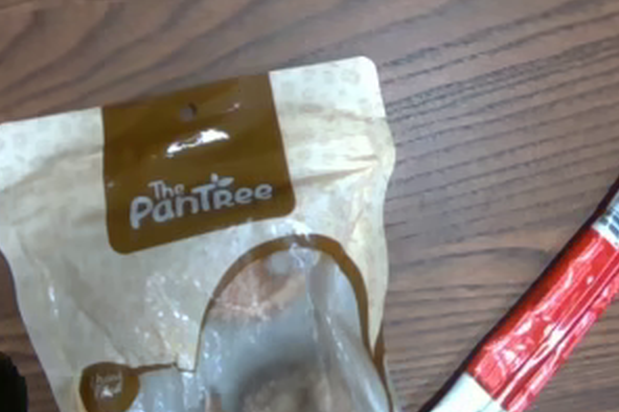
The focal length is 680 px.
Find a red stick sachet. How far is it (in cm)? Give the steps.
Pixel: (519, 358)
Opposite edges: (524, 294), (578, 337)
Size in pixels = √((578 − 524)² + (337 − 294)²) = 69 px
Actual size ≈ 2.9 cm
Depth = focal length × actual size ÷ size in pixels = 680 × 2.9 ÷ 69 = 28.6 cm
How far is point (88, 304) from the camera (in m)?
0.253
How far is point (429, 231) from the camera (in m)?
0.294
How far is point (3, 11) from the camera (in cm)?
27.5
